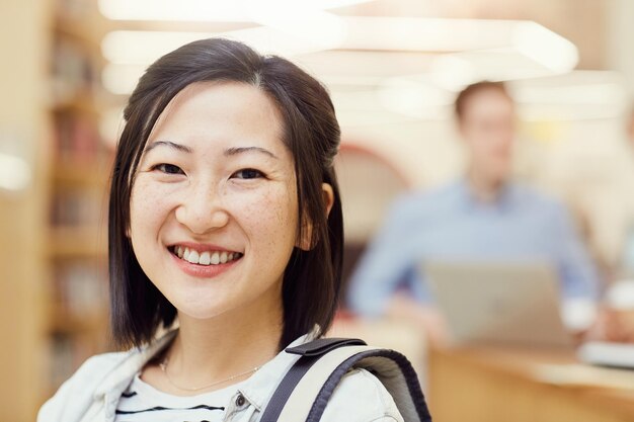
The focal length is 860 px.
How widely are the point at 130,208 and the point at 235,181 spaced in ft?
0.61

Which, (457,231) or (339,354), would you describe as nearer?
(339,354)

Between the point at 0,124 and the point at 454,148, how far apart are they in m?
9.11

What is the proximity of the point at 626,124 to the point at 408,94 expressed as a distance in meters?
6.79

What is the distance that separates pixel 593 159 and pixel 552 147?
560 mm

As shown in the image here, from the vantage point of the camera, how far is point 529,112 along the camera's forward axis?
11211 millimetres

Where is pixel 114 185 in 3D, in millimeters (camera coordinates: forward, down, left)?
(1223, -36, 287)

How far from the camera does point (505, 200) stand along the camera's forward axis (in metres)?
3.69

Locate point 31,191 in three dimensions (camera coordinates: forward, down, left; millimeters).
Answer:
(4301, -96, 1425)

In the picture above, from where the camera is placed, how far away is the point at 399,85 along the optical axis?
10.3 m

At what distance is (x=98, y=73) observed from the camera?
5.36 m

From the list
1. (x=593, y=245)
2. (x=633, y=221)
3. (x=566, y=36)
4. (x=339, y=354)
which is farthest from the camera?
(x=593, y=245)

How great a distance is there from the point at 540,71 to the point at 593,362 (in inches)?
280

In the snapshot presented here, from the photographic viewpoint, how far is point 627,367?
2.33 m

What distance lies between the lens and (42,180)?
4.38 metres

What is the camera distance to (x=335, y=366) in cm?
101

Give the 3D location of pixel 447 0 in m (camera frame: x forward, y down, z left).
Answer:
(7.00, -1.71, -1.06)

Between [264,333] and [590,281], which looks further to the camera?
[590,281]

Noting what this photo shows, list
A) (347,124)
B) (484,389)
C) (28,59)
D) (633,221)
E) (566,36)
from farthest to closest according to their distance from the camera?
(347,124), (566,36), (28,59), (633,221), (484,389)

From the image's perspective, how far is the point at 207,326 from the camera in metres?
1.20

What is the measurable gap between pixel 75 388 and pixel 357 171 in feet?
35.1

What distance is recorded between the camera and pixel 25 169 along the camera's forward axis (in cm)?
427

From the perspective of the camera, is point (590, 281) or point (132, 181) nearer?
point (132, 181)
